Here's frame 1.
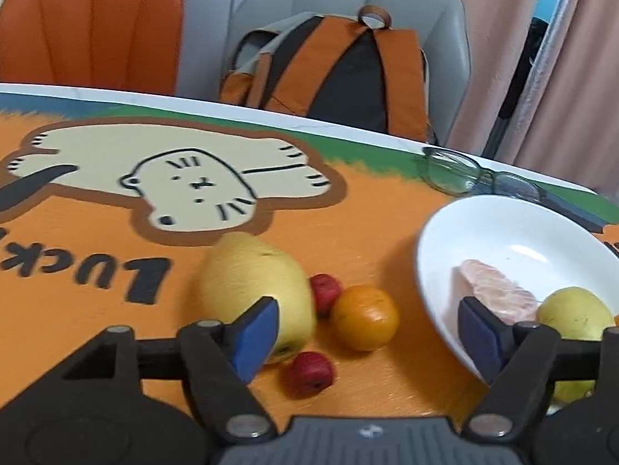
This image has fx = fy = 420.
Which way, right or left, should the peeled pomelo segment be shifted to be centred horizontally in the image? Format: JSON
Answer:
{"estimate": "left"}
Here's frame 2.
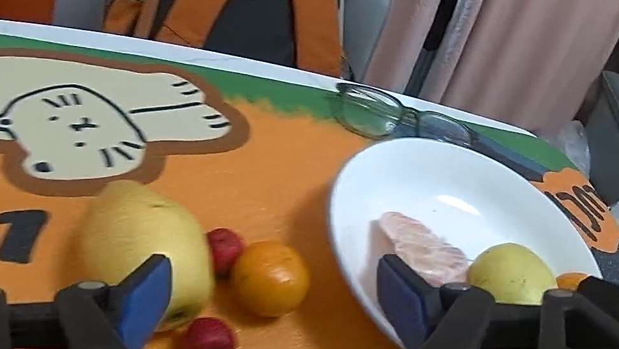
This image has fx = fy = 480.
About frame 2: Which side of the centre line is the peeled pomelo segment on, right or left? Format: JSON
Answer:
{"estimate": "right"}
